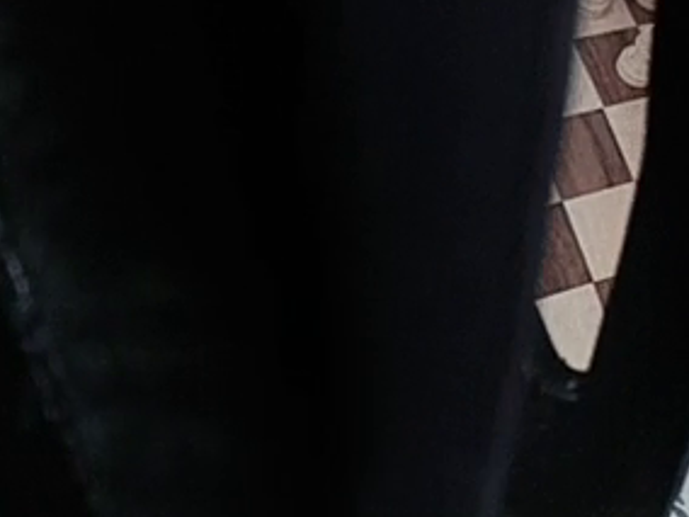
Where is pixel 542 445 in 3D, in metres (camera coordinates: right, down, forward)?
(0.017, 0.016, 0.067)

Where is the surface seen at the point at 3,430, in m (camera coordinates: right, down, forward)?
(-0.017, 0.009, 0.039)

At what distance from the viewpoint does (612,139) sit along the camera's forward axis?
0.291 m

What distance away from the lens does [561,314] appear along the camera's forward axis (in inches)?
10.65

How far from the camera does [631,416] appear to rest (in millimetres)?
62

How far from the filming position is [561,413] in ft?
0.213

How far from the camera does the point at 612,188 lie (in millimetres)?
285

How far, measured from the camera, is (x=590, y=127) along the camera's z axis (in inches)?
11.51

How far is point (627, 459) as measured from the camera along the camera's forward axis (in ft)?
0.204

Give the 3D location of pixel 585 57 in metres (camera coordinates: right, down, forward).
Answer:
(0.093, -0.077, 0.302)

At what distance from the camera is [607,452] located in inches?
2.49

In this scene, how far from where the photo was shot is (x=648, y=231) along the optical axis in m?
0.058
